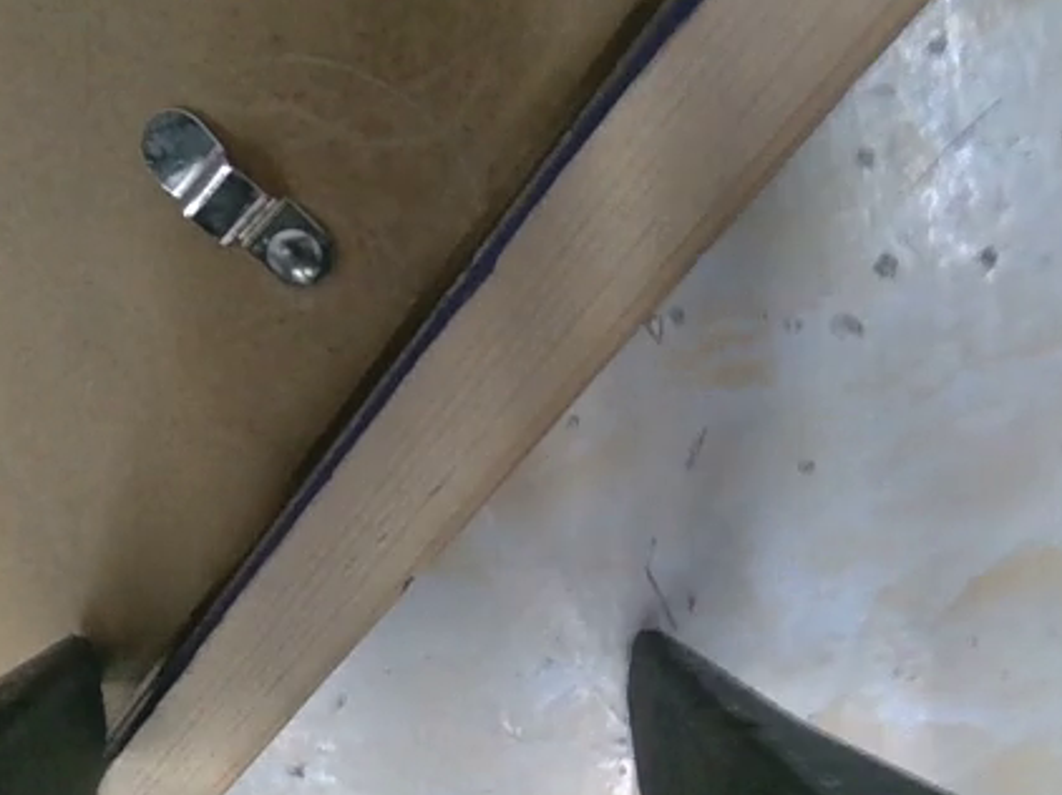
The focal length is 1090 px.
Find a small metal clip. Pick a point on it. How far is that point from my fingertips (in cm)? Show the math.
Where the fingertips would meet: at (366, 653), depth ≈ 14.9 cm
Small metal clip: at (250, 220), depth ≈ 11.8 cm
Forward = object depth − fingertip depth = 11.8 − 14.9 = -3.1 cm
Right of the fingertips ≈ -1.2 cm
Down from the fingertips ≈ -5.1 cm
Total distance = √(forward² + right² + down²) = √((-3.1)² + (-1.2)² + (-5.1)²) = 6.1 cm
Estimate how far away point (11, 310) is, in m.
0.129
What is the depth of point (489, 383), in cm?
11.5
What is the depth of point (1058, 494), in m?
0.128
